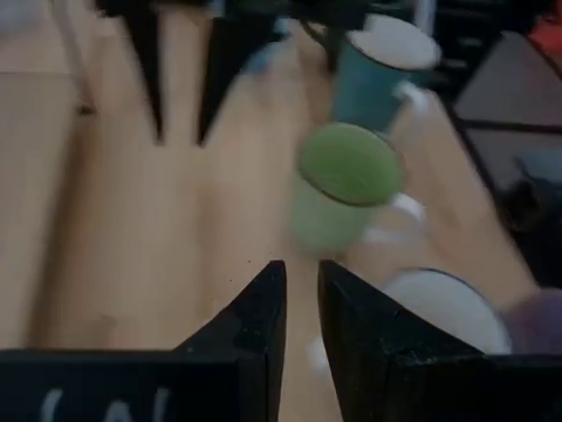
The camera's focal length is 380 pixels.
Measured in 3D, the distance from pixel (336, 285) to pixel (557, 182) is 441 mm.
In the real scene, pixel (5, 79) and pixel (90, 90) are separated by 91 mm, point to point.
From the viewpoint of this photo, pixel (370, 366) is 68 mm away.
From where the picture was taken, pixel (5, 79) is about 365 mm away.
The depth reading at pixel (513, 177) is 477 mm.
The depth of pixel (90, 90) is 443 mm.
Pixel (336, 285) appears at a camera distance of 87 mm.
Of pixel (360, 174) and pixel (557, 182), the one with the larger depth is pixel (557, 182).
